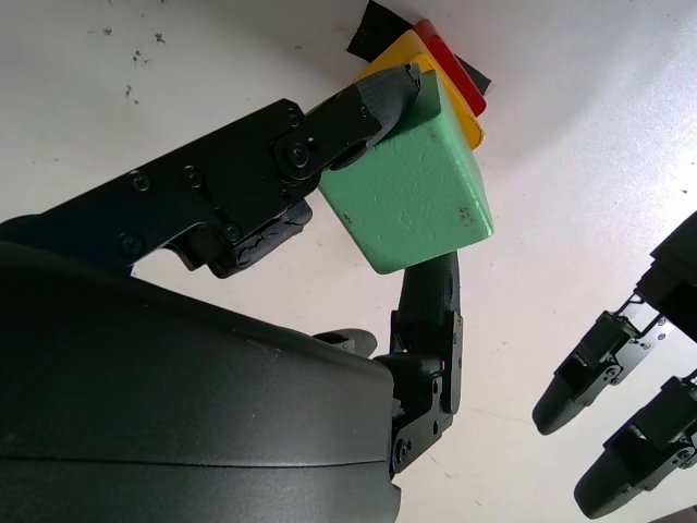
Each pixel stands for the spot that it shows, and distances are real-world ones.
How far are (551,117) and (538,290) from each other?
0.150m

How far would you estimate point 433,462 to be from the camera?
543 millimetres

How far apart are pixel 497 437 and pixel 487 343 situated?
0.170 m

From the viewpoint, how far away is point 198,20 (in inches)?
9.58

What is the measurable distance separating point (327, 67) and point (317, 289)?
178 millimetres

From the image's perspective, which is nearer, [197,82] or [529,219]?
[197,82]

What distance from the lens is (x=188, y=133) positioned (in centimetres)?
28.5

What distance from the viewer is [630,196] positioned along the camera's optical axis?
0.303 metres

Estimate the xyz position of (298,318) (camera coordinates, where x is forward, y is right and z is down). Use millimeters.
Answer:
(388, -53, 51)

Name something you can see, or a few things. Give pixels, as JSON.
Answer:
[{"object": "green block", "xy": [414, 191]}]

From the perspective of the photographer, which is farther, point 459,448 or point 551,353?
point 459,448

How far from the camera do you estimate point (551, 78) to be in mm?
257

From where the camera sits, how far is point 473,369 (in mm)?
428

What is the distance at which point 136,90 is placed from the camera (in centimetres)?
26.9

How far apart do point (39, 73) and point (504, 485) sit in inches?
25.86

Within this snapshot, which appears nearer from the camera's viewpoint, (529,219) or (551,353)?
(529,219)

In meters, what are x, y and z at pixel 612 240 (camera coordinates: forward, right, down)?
(0.327, 0.196, -0.017)

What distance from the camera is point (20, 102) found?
0.277 m
